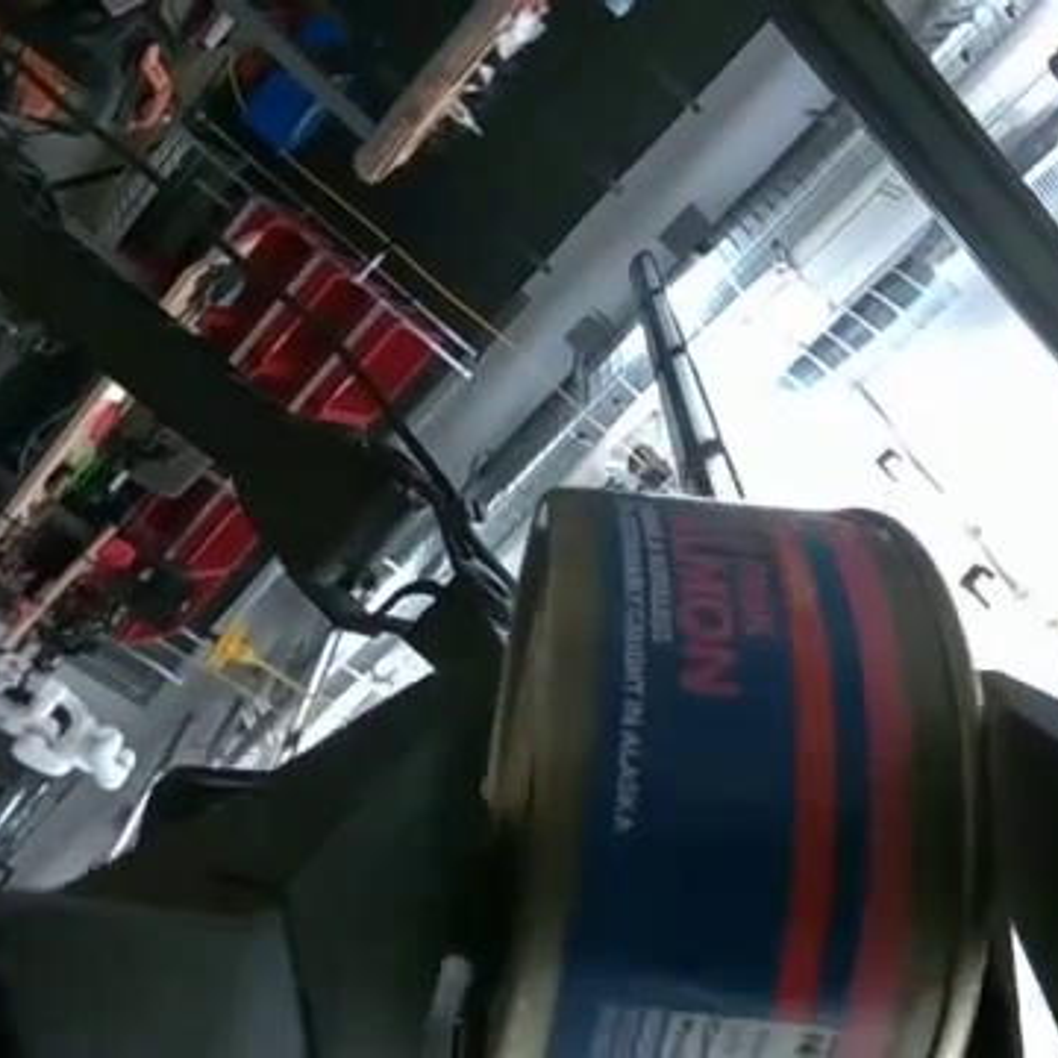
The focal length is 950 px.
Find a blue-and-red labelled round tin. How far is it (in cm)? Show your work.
Location: (736, 765)
Endpoints: (495, 774), (974, 774)
Apparent span = 974 − 495 = 479 px
True span ≈ 4.6 cm
Depth = focal length × true span ÷ apparent span = 950 × 4.6 ÷ 479 = 9.1 cm
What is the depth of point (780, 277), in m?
4.128
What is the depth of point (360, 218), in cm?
381.2
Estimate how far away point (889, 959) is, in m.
0.086
